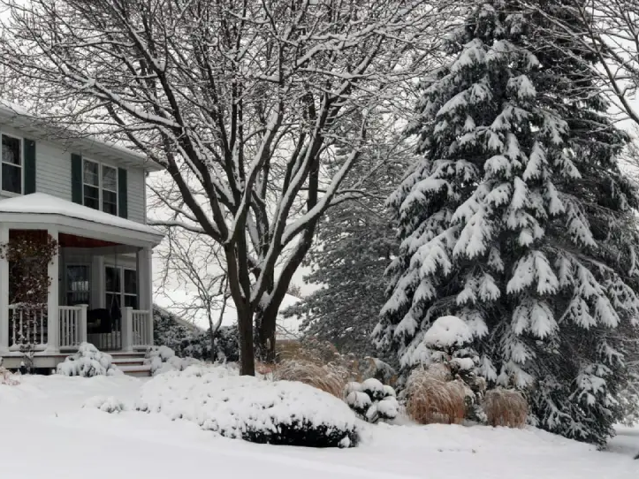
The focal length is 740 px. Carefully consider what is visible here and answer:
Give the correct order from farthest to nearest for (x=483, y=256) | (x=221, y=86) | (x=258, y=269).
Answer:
1. (x=258, y=269)
2. (x=483, y=256)
3. (x=221, y=86)

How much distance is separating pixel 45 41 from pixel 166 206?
33.2 feet

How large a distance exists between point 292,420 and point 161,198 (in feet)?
37.8

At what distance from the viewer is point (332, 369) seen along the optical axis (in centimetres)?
1072

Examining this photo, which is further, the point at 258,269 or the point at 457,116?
the point at 258,269

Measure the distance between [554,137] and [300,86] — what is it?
437cm

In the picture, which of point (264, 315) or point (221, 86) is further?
point (264, 315)

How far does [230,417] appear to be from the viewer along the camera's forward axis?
8638 millimetres

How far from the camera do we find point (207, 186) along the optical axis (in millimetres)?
11189

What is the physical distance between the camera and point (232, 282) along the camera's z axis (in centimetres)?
1104

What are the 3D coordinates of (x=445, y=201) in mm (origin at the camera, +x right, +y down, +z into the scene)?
(2291, -697, 13457)

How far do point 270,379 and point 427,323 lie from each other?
9.97ft

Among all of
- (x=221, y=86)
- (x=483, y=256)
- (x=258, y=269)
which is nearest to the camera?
(x=221, y=86)

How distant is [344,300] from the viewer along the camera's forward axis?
20512mm

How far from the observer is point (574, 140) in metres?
13.0

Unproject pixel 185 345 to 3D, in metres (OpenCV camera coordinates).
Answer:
(-3.47, 2.75, 19.19)

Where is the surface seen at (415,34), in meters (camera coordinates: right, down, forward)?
(1.45, -3.09, 11.17)

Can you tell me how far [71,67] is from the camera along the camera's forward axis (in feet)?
34.8

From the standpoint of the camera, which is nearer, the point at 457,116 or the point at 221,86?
the point at 221,86

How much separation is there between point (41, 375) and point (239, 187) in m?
4.93

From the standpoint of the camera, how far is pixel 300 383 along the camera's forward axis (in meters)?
9.20

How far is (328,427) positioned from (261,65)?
5.67 m

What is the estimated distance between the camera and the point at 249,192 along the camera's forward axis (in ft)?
36.2
